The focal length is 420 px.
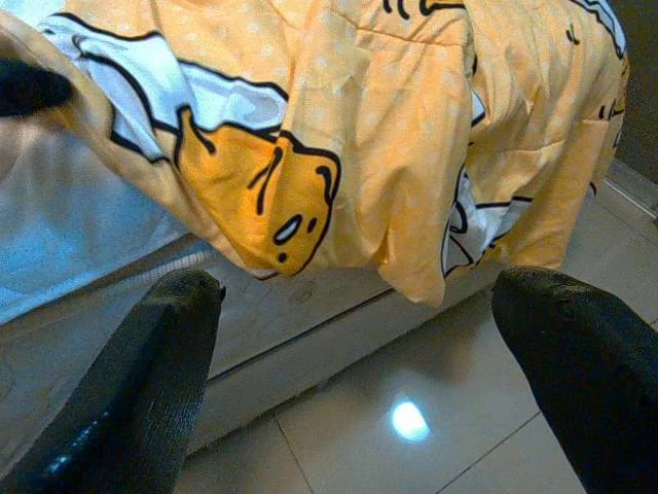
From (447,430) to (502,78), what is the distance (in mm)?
623

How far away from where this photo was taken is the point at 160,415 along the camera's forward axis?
6.8cm

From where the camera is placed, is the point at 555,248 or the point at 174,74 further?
the point at 555,248

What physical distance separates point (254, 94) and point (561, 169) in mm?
431

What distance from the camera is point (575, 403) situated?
0.242 feet

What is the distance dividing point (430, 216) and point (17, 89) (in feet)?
1.024

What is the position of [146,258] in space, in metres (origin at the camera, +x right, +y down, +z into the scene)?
(-0.142, 0.011, 0.326)

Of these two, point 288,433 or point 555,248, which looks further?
point 288,433

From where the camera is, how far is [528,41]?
0.440 metres

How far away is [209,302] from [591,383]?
0.076 m

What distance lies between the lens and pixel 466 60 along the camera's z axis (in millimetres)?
366

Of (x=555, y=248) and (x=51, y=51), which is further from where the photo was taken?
(x=555, y=248)

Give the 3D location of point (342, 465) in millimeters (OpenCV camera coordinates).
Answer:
(25, 378, 714)

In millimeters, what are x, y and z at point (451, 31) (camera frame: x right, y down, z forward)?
(108, -185, 362)

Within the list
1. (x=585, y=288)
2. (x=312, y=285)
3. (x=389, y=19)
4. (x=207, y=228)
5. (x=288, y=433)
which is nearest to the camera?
(x=585, y=288)

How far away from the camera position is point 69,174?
28.0cm

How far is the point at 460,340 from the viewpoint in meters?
0.877

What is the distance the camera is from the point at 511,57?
427mm

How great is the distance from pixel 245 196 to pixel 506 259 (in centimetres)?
48.6

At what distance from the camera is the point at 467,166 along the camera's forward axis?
0.437 metres

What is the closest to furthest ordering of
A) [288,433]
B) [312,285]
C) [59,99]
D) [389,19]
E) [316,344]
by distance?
1. [59,99]
2. [389,19]
3. [312,285]
4. [316,344]
5. [288,433]

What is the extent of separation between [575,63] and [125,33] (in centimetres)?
46.7

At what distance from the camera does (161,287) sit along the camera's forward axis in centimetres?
8.7
